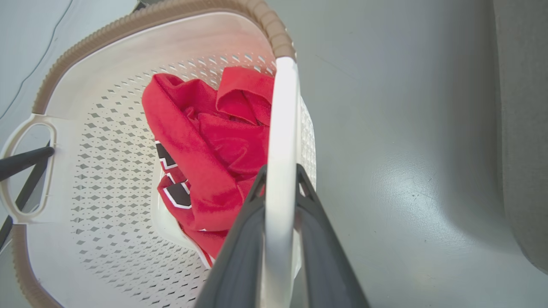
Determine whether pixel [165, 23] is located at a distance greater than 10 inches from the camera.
No
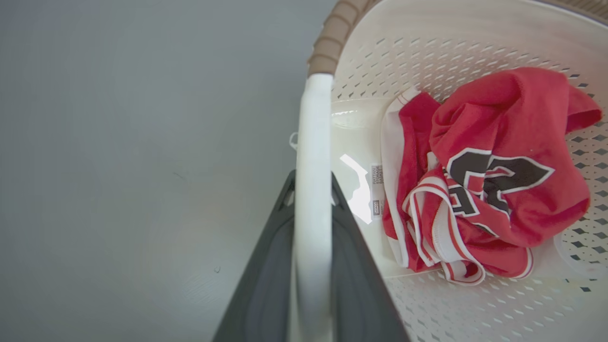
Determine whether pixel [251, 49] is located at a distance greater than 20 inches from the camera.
No
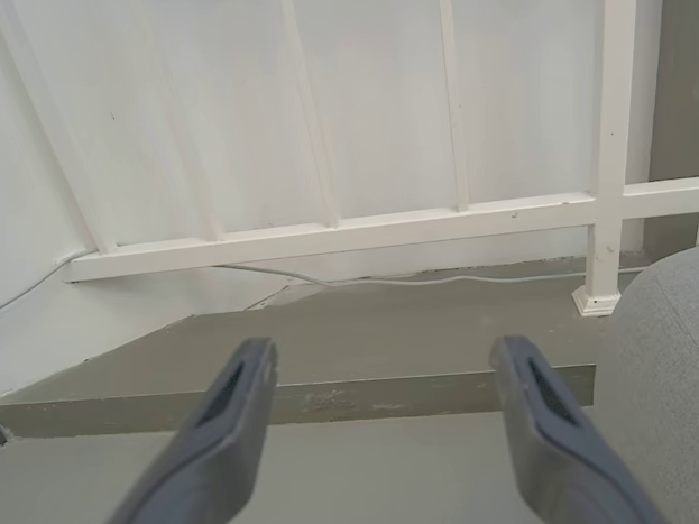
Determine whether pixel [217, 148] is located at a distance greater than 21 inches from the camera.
Yes
